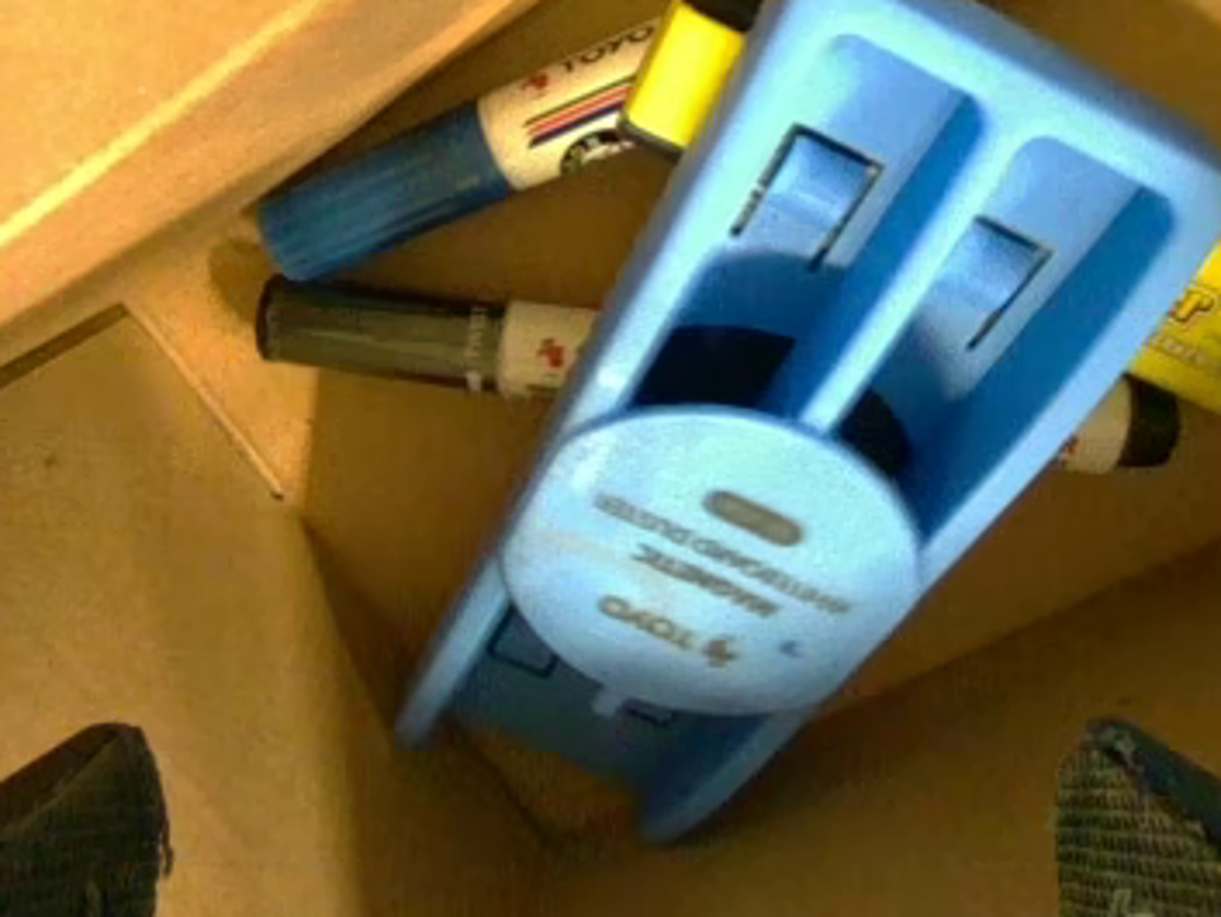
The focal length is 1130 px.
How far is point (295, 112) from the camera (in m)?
0.115
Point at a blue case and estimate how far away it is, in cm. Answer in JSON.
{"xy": [942, 219], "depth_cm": 11.8}
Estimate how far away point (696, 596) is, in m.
0.146
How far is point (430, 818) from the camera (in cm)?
18.8
